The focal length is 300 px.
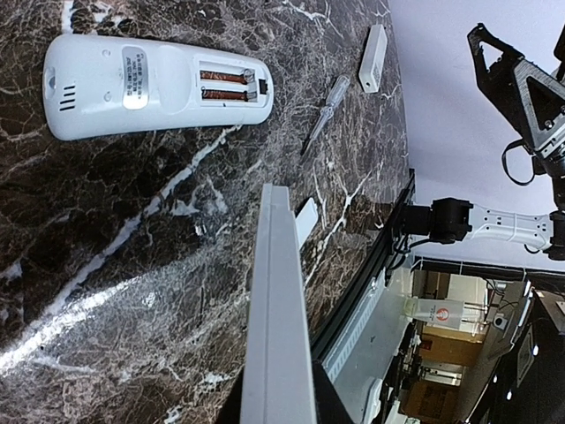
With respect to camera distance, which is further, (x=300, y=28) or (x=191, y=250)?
(x=300, y=28)

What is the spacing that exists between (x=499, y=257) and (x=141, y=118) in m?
0.919

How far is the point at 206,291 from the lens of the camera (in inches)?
7.18

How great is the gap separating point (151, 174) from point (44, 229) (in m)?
0.061

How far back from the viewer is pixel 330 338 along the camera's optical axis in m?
0.360

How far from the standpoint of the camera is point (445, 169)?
0.703m

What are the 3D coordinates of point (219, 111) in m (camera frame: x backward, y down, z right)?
(-0.156, -0.055, -0.030)

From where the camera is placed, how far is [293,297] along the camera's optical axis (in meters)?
0.082

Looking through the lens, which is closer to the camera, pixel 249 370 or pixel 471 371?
pixel 249 370

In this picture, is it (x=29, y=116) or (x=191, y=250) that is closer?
(x=29, y=116)

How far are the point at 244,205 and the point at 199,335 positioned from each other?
0.092 meters

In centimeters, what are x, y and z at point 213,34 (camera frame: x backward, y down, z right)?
(-16.6, -11.3, -3.9)

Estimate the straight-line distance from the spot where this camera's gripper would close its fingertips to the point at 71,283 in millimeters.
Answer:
98

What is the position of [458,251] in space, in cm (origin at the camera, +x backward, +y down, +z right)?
(-76.6, 11.0, 53.4)

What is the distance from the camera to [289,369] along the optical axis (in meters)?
0.061

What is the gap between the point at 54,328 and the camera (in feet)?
0.340

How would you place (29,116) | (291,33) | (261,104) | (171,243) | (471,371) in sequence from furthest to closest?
(471,371), (291,33), (261,104), (171,243), (29,116)

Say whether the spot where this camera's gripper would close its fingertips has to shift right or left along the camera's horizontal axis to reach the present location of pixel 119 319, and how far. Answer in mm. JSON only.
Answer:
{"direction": "left", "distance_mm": 81}

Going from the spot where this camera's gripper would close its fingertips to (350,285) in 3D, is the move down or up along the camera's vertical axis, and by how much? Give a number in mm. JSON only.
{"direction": "down", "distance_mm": 45}

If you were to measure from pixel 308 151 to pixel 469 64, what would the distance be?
596mm

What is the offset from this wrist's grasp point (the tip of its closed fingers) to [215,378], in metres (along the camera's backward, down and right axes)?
(-0.100, 0.064, -0.045)

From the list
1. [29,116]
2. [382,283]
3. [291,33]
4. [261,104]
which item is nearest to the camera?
[29,116]

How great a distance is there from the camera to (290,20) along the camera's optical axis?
0.235 m

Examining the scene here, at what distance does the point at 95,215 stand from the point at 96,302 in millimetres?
41

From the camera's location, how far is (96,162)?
0.119 meters

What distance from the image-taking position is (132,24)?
0.121 metres

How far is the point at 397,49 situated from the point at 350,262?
577 millimetres
